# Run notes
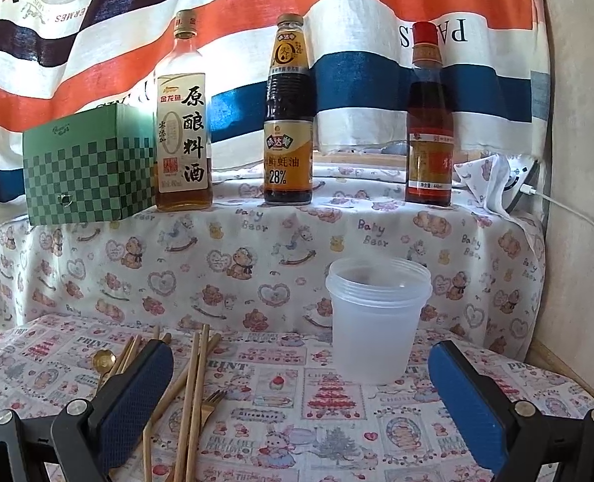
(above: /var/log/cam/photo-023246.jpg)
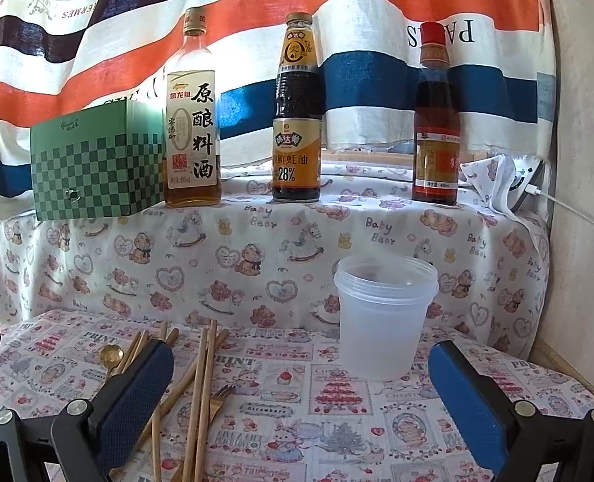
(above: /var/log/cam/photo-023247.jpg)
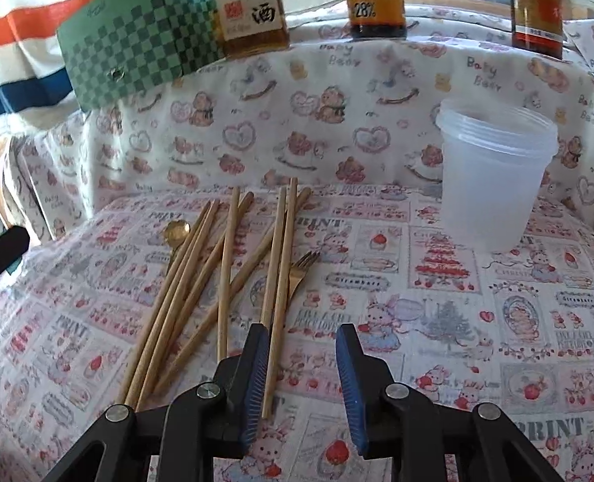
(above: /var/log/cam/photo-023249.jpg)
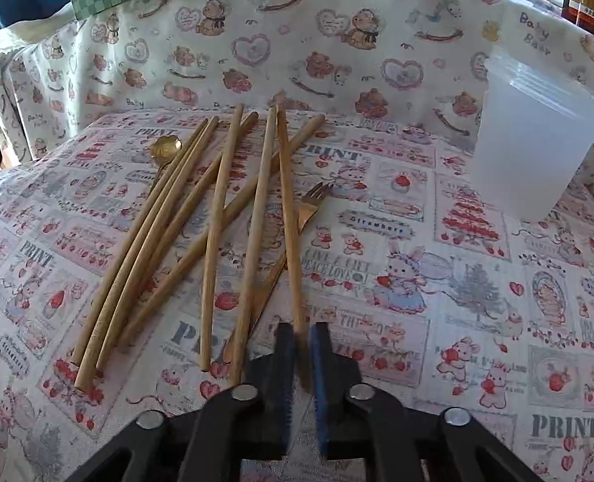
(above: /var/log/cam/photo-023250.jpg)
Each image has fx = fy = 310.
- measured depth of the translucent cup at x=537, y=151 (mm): 140
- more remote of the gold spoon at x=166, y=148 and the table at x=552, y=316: gold spoon
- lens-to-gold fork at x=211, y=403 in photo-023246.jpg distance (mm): 230
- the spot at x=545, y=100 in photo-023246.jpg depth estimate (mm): 266
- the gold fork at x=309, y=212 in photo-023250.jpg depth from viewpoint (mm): 183
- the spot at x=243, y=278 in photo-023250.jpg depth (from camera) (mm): 151
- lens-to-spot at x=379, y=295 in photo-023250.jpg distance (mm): 145
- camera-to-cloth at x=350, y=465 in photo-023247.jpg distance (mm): 169
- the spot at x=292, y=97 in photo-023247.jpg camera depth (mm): 330
